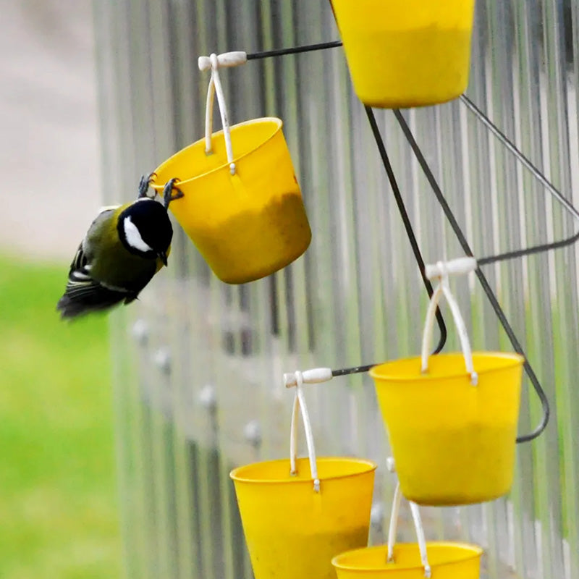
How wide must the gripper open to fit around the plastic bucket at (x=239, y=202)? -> I'd put it at 9.5 cm.
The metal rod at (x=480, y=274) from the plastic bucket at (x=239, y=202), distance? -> Close to 15.5 cm.
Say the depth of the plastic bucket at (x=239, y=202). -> I'd say 97.3 cm.
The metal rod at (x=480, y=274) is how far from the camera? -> 94.4 cm, roughly.
